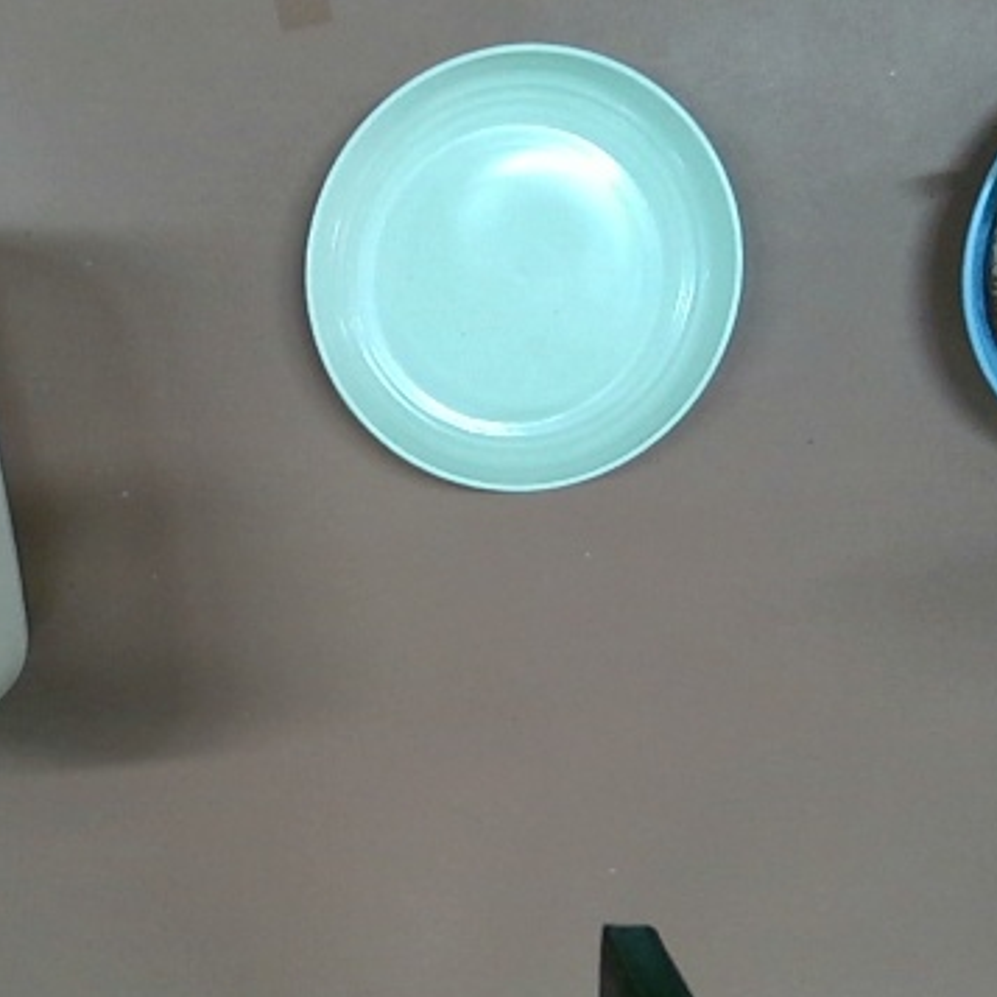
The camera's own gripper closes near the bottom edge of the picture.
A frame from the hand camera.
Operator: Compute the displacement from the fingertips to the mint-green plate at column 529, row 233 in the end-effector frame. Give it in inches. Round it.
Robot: Right: 4 inches, up: 7 inches, forward: 14 inches.
